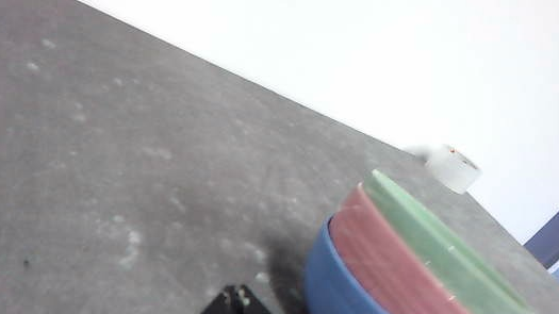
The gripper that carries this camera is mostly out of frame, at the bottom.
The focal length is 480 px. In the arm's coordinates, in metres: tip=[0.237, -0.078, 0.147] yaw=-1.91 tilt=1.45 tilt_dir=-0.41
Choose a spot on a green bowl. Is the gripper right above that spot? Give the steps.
Green bowl: pixel (477, 285)
Spot straight below the gripper: below the picture
Error right in the picture ≈ 0.170 m
Error up in the picture ≈ 0.126 m
Picture right, in the arm's axes = (cos(yaw), sin(yaw)) = (cos(-1.91), sin(-1.91)) = (-0.333, -0.943)
Picture up, in the arm's axes = (-sin(yaw), cos(yaw)) = (0.943, -0.333)
Move = error right × picture right + error up × picture up = 0.170 × (-0.333, -0.943) + 0.126 × (0.943, -0.333) = (0.062, -0.202) m
New position = tip + move = (0.237, -0.078) + (0.062, -0.202) = (0.299, -0.280) m
Distance to move = √(0.062² + (-0.202)²) = 0.211 m
Lined up (within 0.02 m)? 0.211 ≥ 0.02, so no
